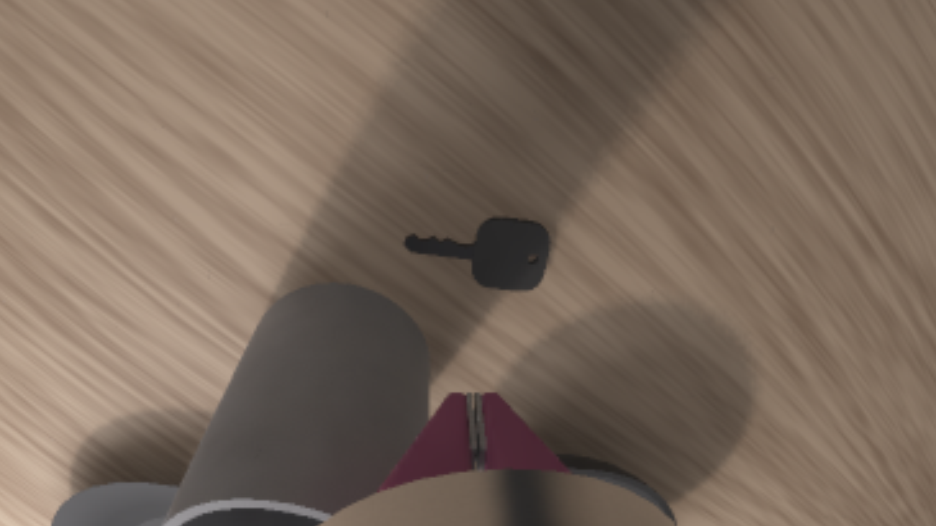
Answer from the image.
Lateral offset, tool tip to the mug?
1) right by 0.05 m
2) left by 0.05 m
2
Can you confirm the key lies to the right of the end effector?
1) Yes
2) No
1
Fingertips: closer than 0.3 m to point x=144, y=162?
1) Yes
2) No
1
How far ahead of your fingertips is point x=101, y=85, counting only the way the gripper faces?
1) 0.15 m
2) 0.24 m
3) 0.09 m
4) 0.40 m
3
